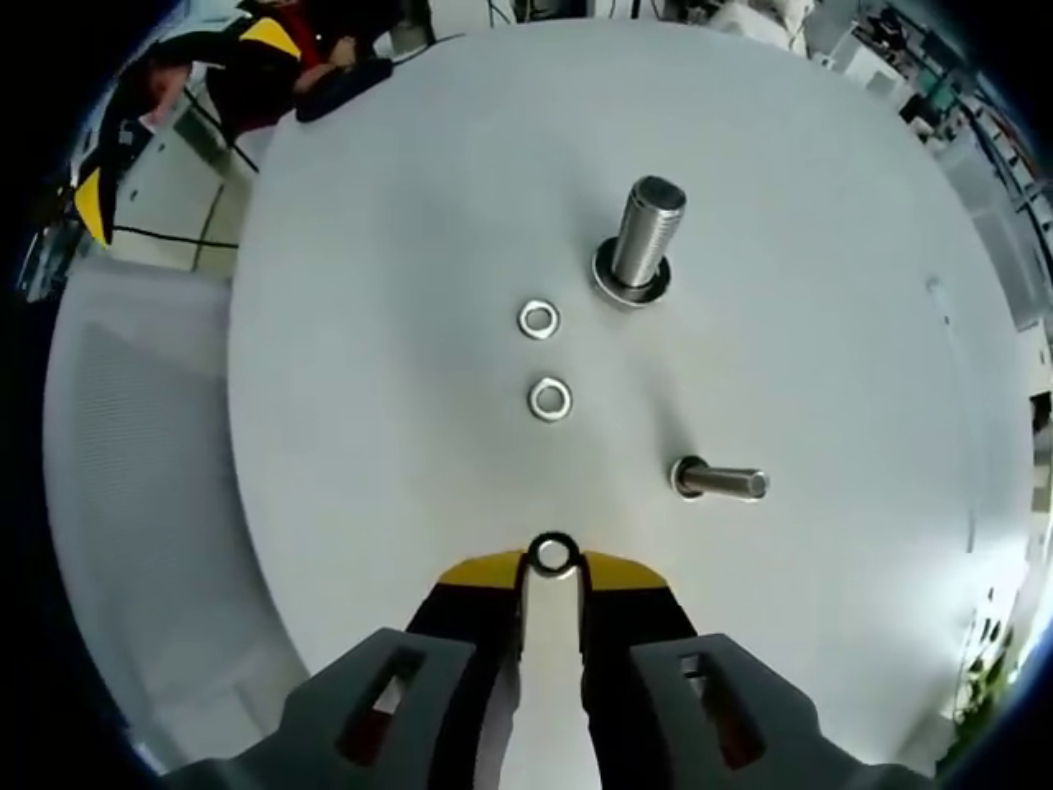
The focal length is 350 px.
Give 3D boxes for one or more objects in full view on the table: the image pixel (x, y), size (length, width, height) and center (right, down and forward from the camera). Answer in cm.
small metal bolt: [655, 206], [2.0, 1.8, 6.7], [4.3, -5.6, 12.5] cm
large metal bolt: [632, 269], [3.3, 2.6, 6.7], [4.2, -5.4, 12.5] cm
large metal bolt: [691, 478], [1.8, 1.2, 6.1], [6.6, 3.2, 11.1] cm

